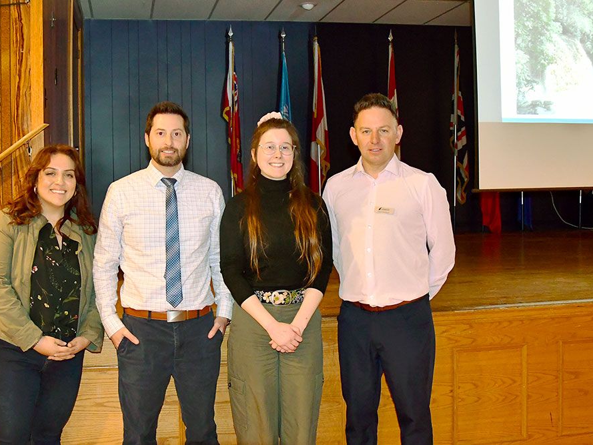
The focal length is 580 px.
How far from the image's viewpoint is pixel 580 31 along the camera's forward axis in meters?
3.94

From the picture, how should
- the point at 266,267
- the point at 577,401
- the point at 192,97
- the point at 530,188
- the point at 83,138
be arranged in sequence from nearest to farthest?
the point at 266,267 < the point at 577,401 < the point at 530,188 < the point at 83,138 < the point at 192,97

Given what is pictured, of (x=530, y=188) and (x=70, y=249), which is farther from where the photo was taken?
(x=530, y=188)

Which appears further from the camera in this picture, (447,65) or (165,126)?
(447,65)

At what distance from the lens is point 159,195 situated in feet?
6.79

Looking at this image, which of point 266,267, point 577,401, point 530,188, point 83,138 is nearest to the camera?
point 266,267

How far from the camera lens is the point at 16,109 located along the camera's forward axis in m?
3.04

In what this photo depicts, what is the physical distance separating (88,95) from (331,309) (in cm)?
503

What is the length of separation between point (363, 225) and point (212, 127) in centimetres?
515

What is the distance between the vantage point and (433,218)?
2174 millimetres

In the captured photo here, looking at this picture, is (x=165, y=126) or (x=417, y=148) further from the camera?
(x=417, y=148)

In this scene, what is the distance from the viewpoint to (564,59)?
12.8ft

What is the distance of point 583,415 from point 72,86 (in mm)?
4210

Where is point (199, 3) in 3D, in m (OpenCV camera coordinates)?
(-1.06, -2.39, 6.32)

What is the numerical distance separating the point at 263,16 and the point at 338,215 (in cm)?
526

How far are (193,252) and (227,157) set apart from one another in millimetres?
5084

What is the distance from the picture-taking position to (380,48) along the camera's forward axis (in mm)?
7473

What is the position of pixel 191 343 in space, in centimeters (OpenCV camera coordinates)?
(-37, 43, 206)

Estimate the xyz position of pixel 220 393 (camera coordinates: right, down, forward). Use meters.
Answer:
(-0.35, 0.80, 2.71)

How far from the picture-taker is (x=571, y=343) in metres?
2.93

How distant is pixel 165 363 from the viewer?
203cm

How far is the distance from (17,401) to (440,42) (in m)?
7.09

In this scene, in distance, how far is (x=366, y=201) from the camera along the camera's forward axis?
7.17 feet
